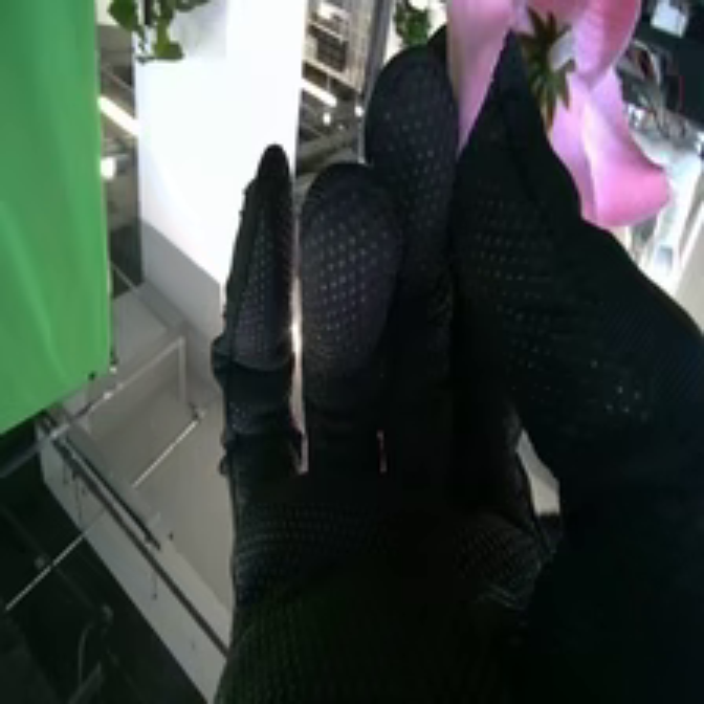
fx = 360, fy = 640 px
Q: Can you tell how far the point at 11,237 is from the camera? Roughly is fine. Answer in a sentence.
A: The point at 11,237 has a depth from the camera of 926 millimetres.
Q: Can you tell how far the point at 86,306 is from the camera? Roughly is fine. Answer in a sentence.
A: The point at 86,306 has a depth from the camera of 1135 millimetres.
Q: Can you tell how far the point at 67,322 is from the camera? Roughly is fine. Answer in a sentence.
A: The point at 67,322 has a depth from the camera of 1105 millimetres.
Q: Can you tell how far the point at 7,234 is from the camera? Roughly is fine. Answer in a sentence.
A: The point at 7,234 has a depth from the camera of 916 millimetres.
